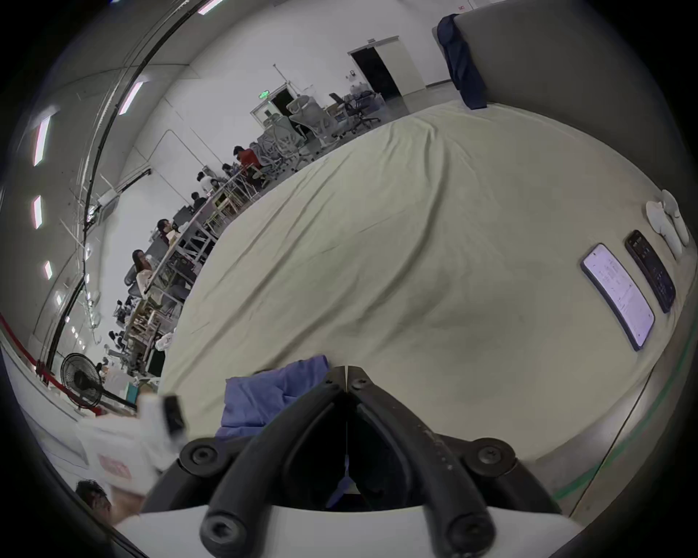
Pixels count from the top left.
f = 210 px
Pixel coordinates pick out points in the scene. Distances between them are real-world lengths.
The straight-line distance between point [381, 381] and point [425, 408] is seven centimetres.
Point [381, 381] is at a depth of twenty-five centimetres.
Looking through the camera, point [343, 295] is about thirty-seven centimetres away.
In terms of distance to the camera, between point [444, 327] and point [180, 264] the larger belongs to point [180, 264].
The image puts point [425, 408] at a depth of twenty centimetres.
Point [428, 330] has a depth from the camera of twenty-six centimetres.
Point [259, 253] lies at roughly seventy centimetres from the camera.
